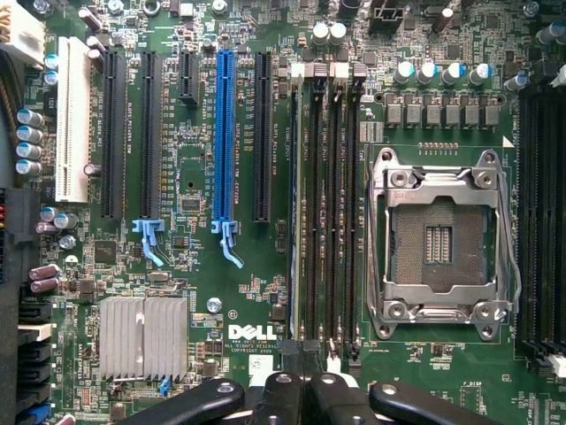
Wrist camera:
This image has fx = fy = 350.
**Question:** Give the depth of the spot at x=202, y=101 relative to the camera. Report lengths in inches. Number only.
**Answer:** 7.6

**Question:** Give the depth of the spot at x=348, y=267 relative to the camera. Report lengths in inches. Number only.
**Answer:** 7.4

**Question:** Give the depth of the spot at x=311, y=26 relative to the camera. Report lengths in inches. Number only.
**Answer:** 7.6

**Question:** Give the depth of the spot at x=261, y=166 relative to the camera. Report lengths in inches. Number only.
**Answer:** 7.4

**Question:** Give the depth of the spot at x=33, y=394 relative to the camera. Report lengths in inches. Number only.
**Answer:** 7.2

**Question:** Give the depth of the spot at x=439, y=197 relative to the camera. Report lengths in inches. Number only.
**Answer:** 7.3

